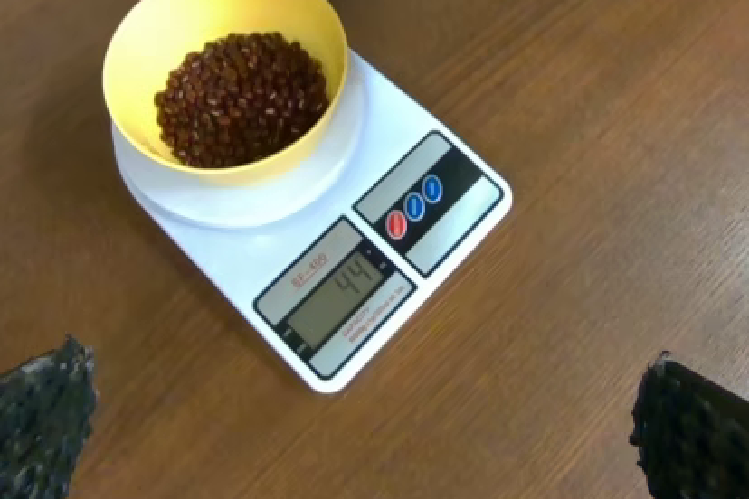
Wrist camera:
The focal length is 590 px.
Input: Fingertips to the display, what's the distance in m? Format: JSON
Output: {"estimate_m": 0.215}
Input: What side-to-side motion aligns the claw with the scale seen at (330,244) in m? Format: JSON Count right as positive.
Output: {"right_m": -0.023}
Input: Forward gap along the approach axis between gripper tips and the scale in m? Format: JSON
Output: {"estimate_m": 0.196}
